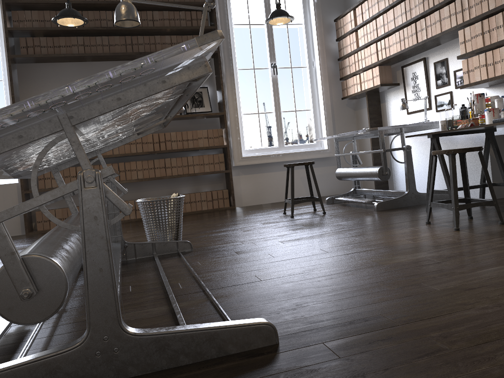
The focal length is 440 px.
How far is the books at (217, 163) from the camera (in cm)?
575.8
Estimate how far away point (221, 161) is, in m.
5.740
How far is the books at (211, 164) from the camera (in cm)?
573.8
